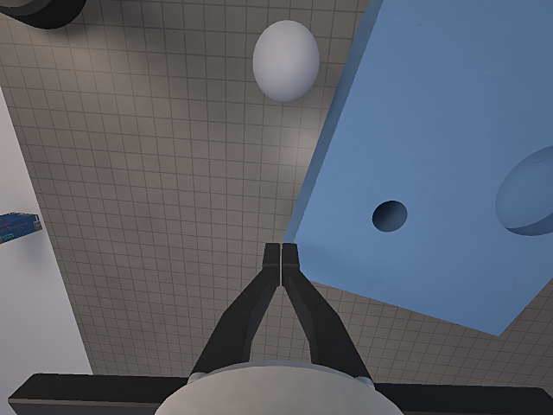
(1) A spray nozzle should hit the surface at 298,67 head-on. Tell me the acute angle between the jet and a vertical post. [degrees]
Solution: 30
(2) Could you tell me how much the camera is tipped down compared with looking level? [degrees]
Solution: 72
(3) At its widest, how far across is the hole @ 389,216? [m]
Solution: 0.021
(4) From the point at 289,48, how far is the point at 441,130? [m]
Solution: 0.092
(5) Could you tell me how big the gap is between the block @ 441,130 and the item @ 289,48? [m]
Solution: 0.017
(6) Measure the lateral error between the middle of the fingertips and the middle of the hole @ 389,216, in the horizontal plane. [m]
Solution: 0.068
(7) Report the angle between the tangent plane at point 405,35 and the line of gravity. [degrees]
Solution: 90
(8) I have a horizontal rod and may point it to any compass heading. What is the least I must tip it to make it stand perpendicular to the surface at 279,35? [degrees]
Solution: 65
